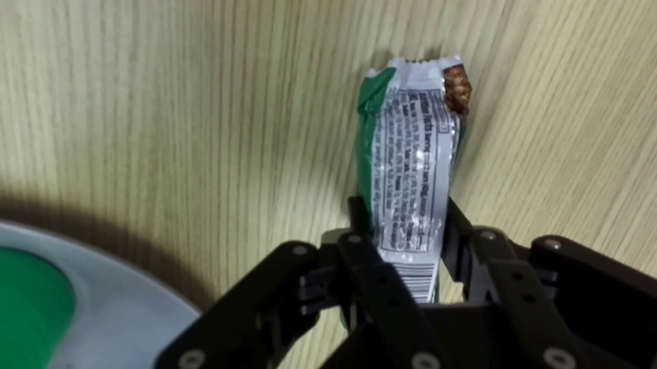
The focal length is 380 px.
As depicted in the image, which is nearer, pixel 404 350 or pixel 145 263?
pixel 404 350

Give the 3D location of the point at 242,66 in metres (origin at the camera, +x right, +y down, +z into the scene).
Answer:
(-0.037, -0.049, 0.156)

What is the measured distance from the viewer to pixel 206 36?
15.1 centimetres

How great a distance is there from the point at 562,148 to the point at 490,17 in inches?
2.89

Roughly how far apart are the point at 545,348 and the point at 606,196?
0.159m

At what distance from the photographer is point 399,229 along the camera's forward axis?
0.143m

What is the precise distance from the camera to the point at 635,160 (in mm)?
185

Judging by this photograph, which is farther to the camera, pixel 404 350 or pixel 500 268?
pixel 500 268

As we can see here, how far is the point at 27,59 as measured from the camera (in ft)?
0.490

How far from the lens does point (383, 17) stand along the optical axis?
151 millimetres

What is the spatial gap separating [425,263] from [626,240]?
0.136 meters

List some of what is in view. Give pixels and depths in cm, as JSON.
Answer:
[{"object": "green-and-silver wrapped bar", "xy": [411, 164], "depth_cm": 13.4}, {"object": "barcode", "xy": [414, 277], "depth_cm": 15.0}]

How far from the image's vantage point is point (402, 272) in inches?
5.89

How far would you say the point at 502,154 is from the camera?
179 mm

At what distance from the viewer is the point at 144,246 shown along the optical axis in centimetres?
19.0

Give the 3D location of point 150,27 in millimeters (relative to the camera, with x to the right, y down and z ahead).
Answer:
(-71, -62, 148)

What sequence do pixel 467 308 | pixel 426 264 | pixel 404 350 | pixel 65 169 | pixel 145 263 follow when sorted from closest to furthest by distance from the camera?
pixel 404 350 → pixel 467 308 → pixel 426 264 → pixel 65 169 → pixel 145 263

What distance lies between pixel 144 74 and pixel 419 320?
14.2cm
